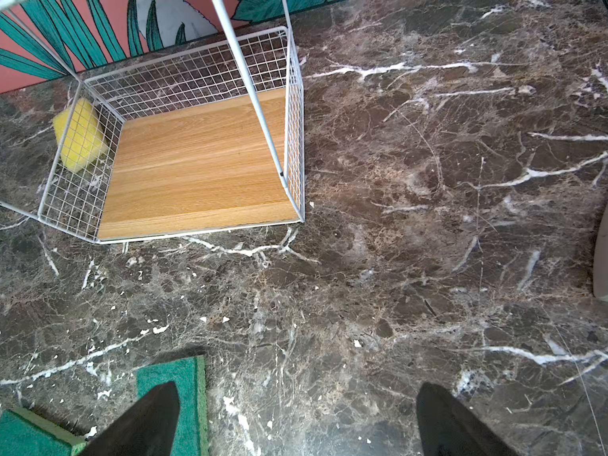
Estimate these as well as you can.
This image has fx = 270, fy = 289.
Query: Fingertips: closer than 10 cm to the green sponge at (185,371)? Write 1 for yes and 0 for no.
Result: 0
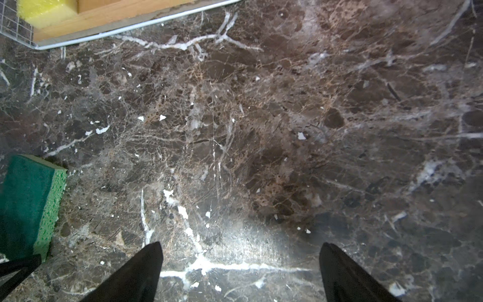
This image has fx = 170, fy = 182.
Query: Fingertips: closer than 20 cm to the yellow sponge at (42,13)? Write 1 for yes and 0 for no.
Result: 0
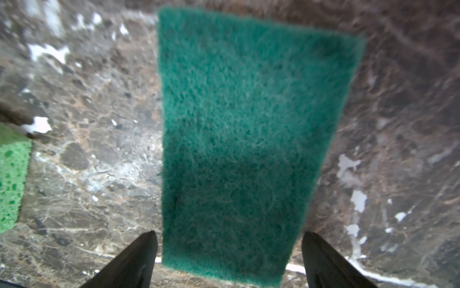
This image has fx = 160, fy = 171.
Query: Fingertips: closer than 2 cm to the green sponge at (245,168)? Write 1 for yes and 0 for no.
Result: 0
